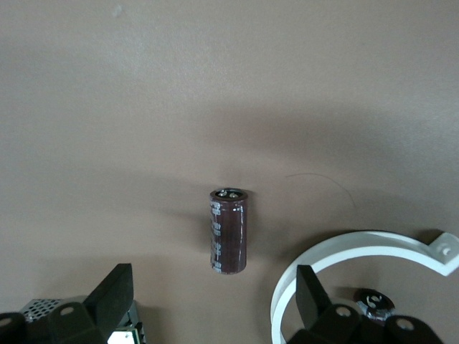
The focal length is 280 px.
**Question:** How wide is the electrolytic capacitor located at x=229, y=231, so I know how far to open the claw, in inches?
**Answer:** about 1.0 in

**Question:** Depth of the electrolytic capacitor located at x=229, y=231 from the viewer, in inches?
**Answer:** about 8.1 in

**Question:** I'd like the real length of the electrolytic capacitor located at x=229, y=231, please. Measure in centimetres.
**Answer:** about 6.7 cm

